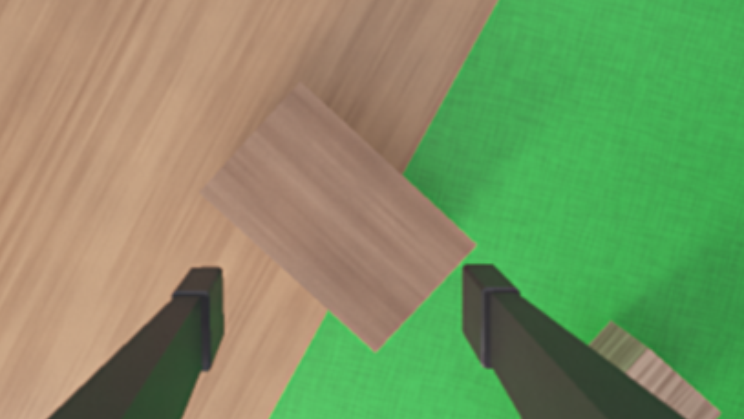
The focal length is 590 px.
The lateral offset of the spot at pixel <136, 103> from the gripper fingertips is 9 cm left.
The gripper's remaining advance to be level with the block at pixel <337, 216> is 10 cm.
In my own camera frame, to point at the spot at pixel <136, 103> I have to go up.
Lining up the fingers on the spot at pixel <35, 308> means moving them 14 cm left and 5 cm down.
In the gripper's forward direction, the gap from the tips to the spot at pixel <136, 103> measures 14 cm.
